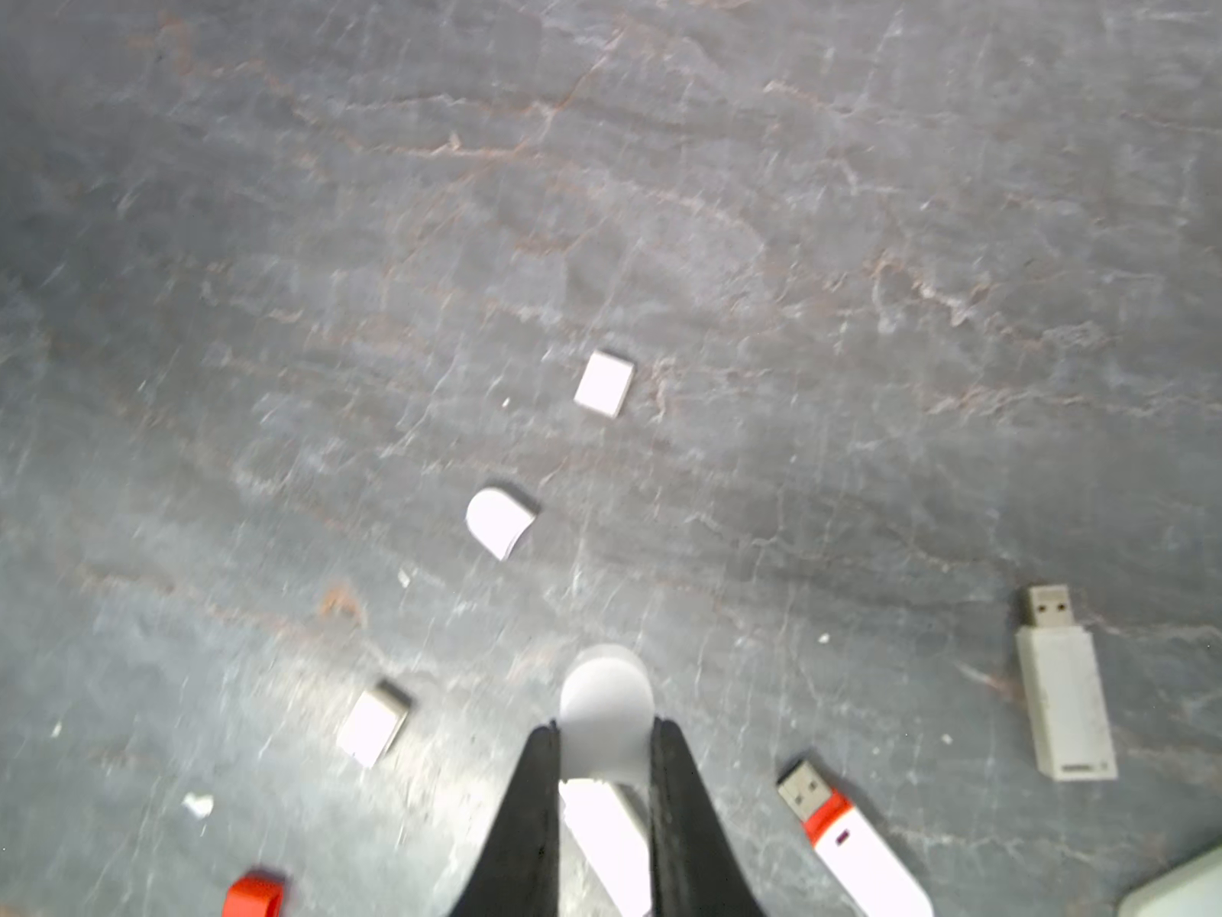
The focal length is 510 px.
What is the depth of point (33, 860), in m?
0.189
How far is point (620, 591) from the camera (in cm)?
18.3
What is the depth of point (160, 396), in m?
0.210
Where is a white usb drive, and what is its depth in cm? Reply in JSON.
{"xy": [605, 698], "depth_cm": 9.0}
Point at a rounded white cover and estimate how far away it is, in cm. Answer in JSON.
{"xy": [500, 520], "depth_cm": 18.3}
